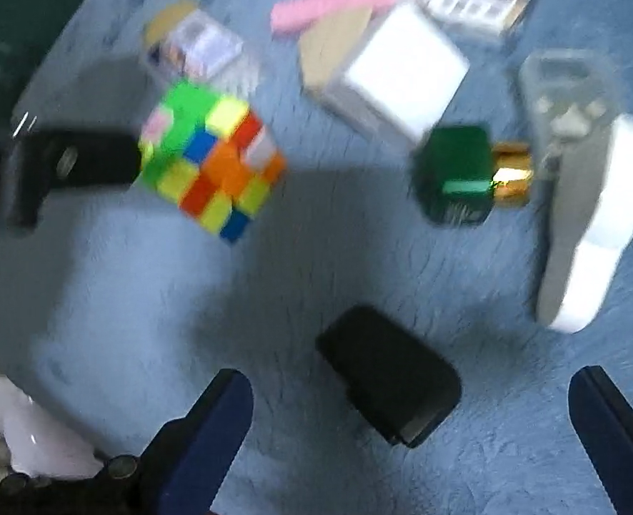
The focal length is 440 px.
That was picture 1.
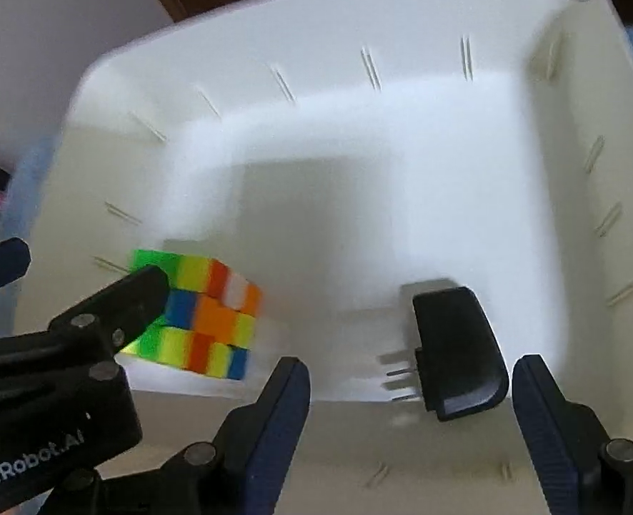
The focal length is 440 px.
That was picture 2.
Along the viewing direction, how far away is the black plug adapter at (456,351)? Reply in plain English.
About 168 mm from the camera.
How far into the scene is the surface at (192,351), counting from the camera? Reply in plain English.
It's roughly 183 mm from the lens.
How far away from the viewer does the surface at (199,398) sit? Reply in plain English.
Somewhere near 230 mm.
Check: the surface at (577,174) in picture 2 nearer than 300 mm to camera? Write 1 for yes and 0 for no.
1
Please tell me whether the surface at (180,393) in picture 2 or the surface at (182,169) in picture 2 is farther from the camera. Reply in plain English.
the surface at (182,169) in picture 2
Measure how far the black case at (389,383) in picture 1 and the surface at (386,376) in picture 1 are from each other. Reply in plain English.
They're about 3 mm apart.
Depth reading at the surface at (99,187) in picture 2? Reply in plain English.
About 241 mm from the camera.
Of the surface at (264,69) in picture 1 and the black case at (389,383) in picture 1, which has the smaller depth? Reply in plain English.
The black case at (389,383) in picture 1 is the nearer one.
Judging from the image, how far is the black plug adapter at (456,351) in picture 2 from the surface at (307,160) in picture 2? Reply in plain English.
Just about 150 mm.
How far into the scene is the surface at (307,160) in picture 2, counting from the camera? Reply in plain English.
Maybe 264 mm.
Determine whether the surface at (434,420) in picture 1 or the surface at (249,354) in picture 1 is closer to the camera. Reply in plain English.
That's the surface at (434,420) in picture 1.
